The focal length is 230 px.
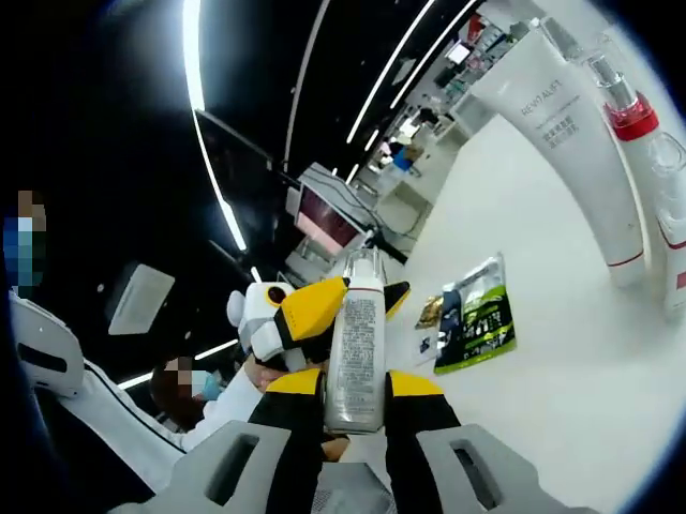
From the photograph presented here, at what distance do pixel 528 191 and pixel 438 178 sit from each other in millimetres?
2498

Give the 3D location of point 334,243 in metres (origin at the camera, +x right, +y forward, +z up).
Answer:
(-0.079, 0.824, 0.087)

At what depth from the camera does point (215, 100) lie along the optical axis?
156.4 cm

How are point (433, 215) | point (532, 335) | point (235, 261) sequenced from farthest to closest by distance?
point (235, 261) → point (433, 215) → point (532, 335)

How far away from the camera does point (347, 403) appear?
8.8cm

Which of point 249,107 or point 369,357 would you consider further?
point 249,107

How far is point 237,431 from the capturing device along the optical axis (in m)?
0.050

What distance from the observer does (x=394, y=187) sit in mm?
3163

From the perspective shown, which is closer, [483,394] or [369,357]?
[369,357]

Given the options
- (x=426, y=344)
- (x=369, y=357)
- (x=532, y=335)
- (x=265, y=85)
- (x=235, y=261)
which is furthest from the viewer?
(x=265, y=85)

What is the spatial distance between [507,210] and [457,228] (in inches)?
6.09

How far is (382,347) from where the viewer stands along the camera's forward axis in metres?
0.109

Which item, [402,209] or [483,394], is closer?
[483,394]

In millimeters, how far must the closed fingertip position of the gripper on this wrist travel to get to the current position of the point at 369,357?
27

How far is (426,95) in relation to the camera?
12.889ft

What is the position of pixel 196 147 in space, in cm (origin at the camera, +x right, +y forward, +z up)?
(-165.8, 166.3, 124.8)

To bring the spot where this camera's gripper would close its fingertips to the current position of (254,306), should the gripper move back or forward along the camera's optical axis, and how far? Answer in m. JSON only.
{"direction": "forward", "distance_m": 0.081}

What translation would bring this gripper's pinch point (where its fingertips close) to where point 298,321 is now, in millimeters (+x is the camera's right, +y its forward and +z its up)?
(-46, 3, 22)

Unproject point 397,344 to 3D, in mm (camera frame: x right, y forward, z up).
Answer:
(75, 399, -143)

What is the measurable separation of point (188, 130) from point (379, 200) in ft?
9.939

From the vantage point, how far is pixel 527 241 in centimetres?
23.6

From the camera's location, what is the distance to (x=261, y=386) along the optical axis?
197 millimetres

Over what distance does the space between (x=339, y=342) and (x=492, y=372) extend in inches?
6.87

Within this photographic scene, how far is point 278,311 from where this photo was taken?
5.61 inches

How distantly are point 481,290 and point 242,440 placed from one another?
304mm

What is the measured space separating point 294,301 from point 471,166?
2.395 ft

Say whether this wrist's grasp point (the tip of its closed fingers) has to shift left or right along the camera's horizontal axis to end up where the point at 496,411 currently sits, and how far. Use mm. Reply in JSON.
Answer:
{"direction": "right", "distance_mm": 114}
